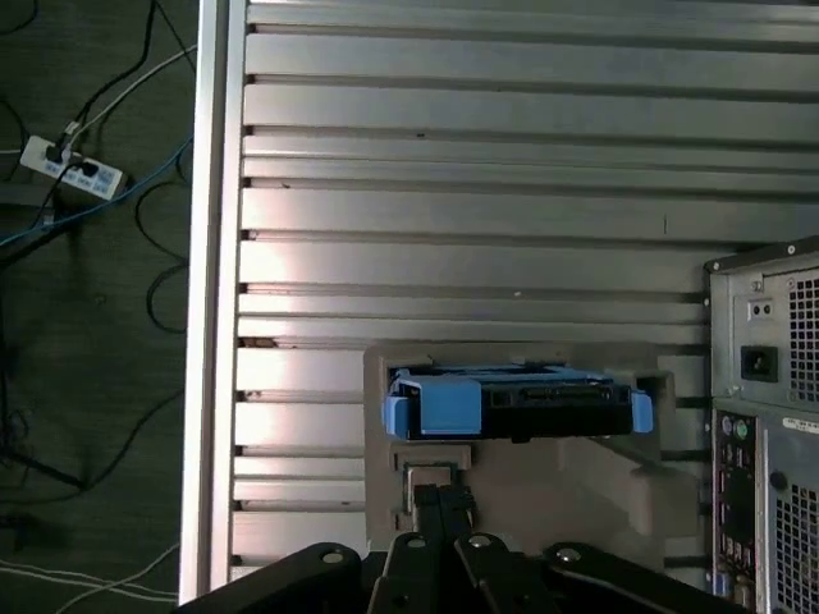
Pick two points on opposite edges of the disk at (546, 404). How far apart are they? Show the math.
Real size: about 11.3 cm
Edges: (385, 404), (653, 404)
Size in the image = 653 - 385 = 268 px
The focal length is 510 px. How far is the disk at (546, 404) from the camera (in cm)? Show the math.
Depth = focal length * real size / size in the image = 510 * 11.3 / 268 = 21.5 cm
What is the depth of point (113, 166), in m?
1.216
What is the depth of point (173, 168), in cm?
122.1
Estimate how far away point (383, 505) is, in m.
0.362
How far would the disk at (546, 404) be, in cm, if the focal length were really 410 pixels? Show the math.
Depth = focal length * real size / size in the image = 410 * 11.3 / 268 = 17.3 cm
